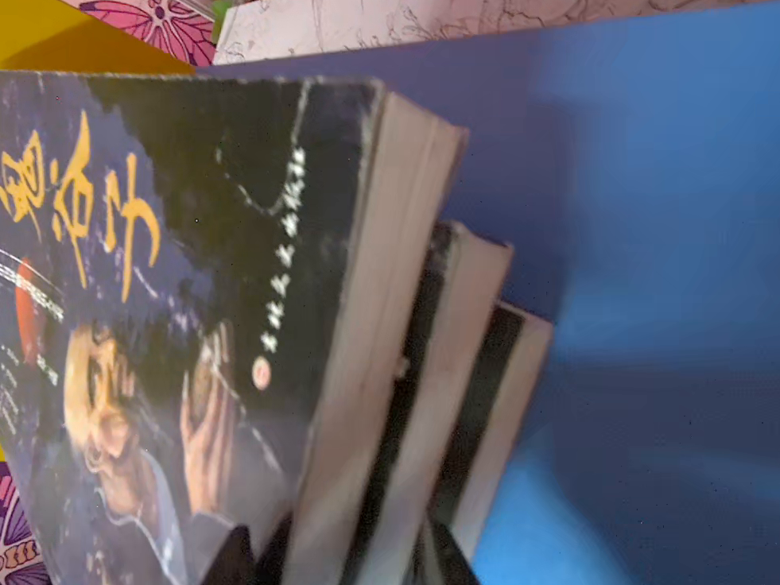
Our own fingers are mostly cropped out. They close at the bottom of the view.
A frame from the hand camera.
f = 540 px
[request] Is the gripper lined up with the book at 207,218 to within 3 centimetres? (Y/N)
[reply] N
[request] how far forward along the gripper's axis is the book at 207,218 relative to the finger tips
[reply] 3.1 centimetres
